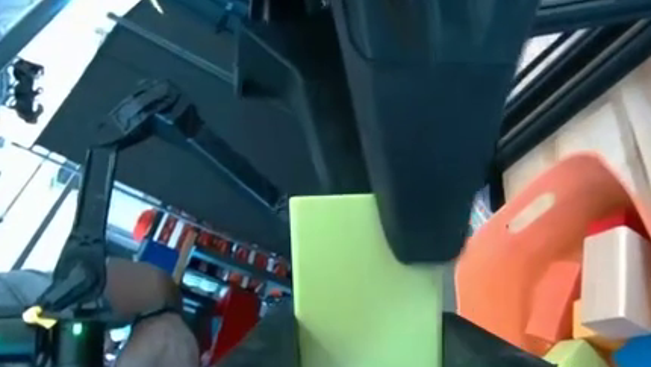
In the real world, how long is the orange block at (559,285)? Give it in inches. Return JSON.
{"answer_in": 2.5}
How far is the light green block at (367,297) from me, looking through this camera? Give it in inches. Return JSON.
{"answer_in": 3.8}
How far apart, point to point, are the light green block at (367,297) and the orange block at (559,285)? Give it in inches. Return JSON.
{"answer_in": 12.5}
